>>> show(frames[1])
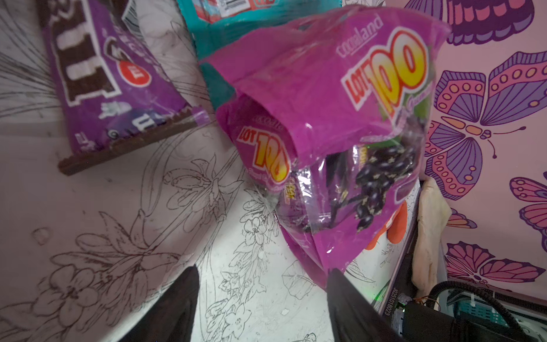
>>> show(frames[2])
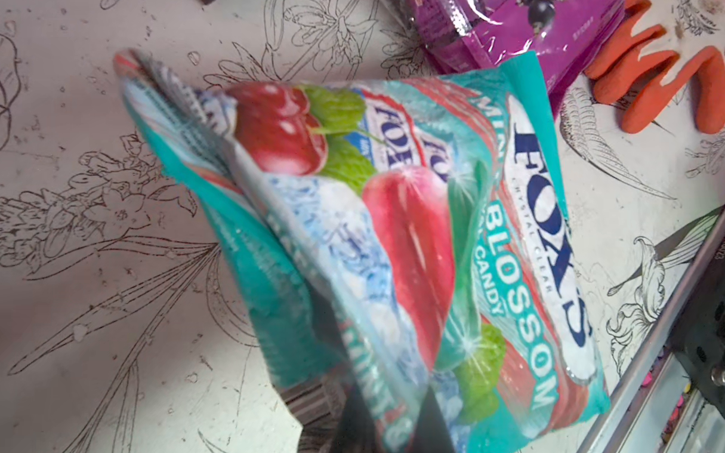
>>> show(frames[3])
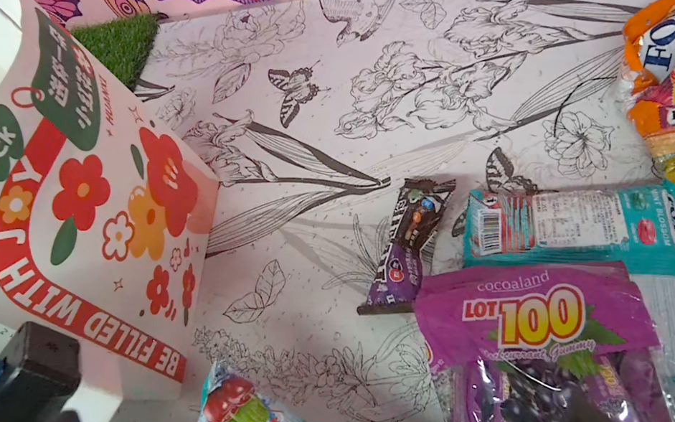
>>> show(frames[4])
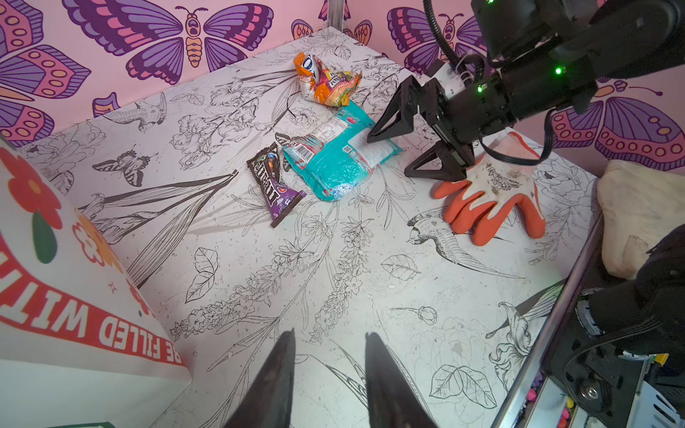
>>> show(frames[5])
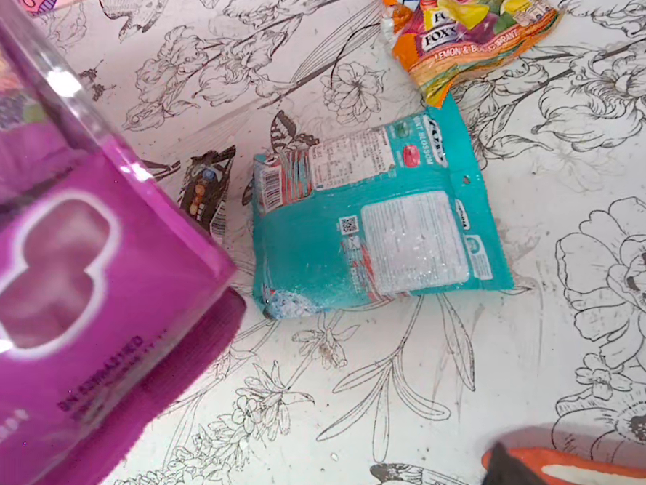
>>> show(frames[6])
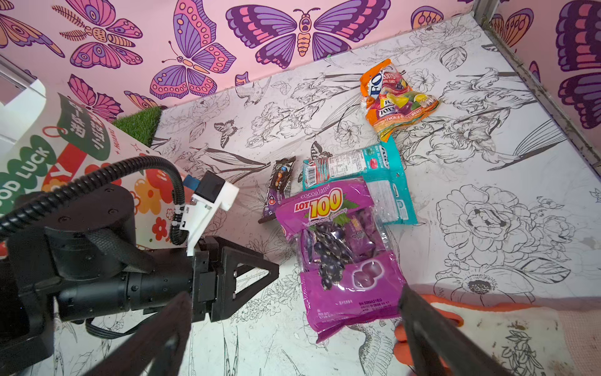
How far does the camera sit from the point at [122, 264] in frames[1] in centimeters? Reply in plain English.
Looks like 9.6 centimetres.
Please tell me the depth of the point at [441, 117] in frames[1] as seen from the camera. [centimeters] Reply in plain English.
Depth: 42.1 centimetres.
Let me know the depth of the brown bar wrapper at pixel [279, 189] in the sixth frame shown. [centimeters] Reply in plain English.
Estimated at 38.5 centimetres.
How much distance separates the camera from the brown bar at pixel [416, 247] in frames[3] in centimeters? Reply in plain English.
Roughly 41.0 centimetres from the viewpoint.
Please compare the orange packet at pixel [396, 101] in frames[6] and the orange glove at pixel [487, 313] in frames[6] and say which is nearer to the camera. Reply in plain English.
The orange glove, by the look of it.
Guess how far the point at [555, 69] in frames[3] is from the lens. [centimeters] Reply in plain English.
Roughly 46.8 centimetres from the viewpoint.
